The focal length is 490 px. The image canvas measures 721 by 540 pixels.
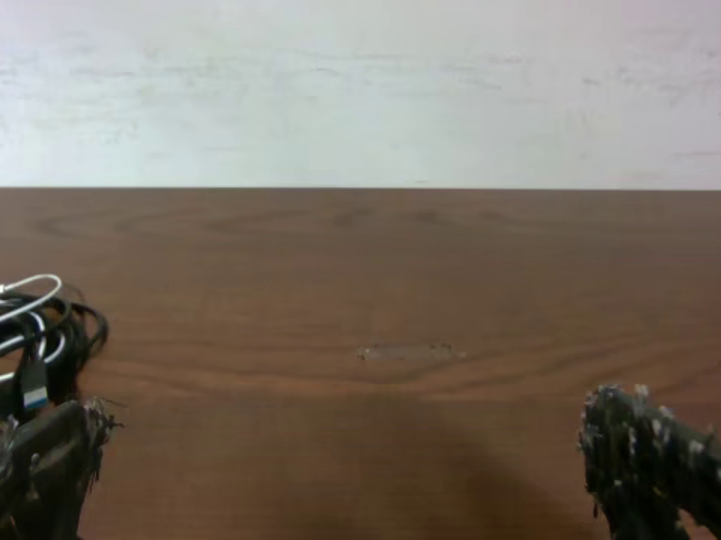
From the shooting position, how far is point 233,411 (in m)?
0.306

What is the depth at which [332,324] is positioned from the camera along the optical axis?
38.4 centimetres

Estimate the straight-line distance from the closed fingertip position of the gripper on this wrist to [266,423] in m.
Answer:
0.220

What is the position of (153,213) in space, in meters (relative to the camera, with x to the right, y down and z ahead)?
(-0.234, -0.064, 0.536)

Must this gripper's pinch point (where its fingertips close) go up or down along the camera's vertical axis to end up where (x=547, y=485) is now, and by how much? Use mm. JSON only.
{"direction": "down", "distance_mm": 84}

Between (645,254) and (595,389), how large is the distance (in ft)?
0.721

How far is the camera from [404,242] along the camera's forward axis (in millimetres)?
499

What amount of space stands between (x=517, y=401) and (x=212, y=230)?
1.124 ft

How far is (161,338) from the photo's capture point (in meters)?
0.362

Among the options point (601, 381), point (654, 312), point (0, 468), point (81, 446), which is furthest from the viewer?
point (654, 312)

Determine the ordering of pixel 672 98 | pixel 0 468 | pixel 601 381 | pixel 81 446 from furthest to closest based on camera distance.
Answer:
pixel 672 98 > pixel 601 381 > pixel 81 446 > pixel 0 468

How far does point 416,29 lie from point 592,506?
46.0 centimetres

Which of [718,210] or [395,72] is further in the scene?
[718,210]

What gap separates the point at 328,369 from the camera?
1.121 ft

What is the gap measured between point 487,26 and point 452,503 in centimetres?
46.5

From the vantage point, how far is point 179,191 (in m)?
0.589

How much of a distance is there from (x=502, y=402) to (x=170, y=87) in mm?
477

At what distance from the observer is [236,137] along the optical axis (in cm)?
57.1

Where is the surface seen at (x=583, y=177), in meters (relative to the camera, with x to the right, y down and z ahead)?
(0.271, -0.113, 0.612)

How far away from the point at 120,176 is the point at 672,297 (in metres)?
0.607

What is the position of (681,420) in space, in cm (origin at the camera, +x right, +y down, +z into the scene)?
(20.1, 9.5, 31.7)

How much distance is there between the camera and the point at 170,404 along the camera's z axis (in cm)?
30.9

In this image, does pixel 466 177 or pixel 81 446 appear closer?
pixel 81 446

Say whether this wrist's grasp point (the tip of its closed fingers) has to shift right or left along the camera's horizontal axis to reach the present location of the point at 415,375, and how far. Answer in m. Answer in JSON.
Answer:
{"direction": "right", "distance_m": 0.044}

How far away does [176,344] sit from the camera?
1.168ft

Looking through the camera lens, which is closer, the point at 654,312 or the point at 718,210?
the point at 654,312

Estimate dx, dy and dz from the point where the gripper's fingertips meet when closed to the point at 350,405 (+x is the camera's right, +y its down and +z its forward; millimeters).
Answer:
(0, 53, 220)
